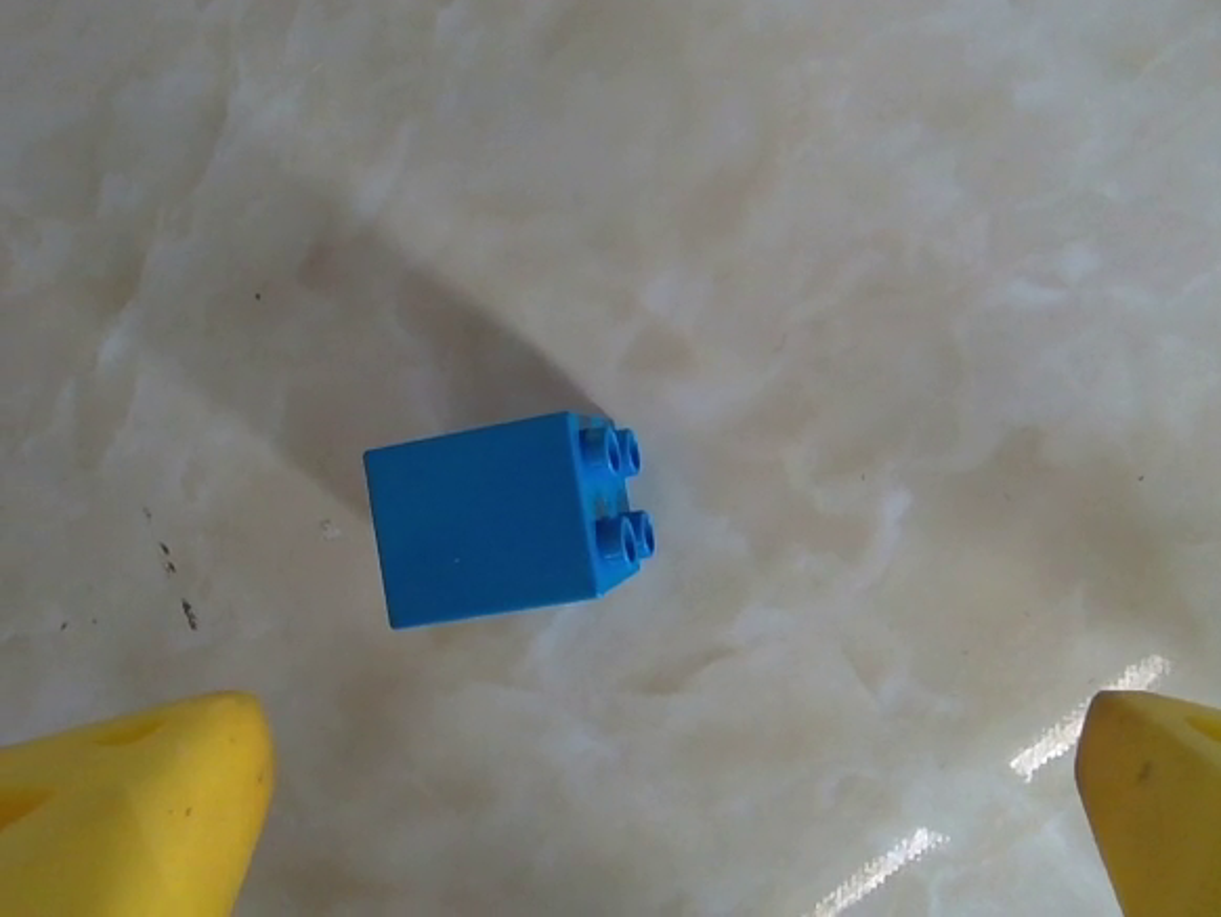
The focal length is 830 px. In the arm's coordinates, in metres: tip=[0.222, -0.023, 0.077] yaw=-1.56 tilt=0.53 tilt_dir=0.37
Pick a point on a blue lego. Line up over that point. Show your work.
Blue lego: at (506, 517)
Where the gripper would land: (746, 617)
Error right in the picture ~ -0.036 m
Error up in the picture ~ 0.021 m
Picture right, in the arm's axes = (cos(yaw), sin(yaw)) = (cos(-1.56), sin(-1.56)) = (0.011, -1.000)
Picture up, in the arm's axes = (-sin(yaw), cos(yaw)) = (1.000, 0.011)
Move = error right * picture right + error up * picture up = -0.036 * (0.011, -1.000) + 0.021 * (1.000, 0.011) = (0.021, 0.036) m
New position = tip + move = (0.222, -0.023) + (0.021, 0.036) = (0.243, 0.013) m
Length of the move = sqrt(0.021**2 + 0.036**2) = 0.042 m
Lined up before the move (within 0.02 m)? 0.042 >= 0.02, so no
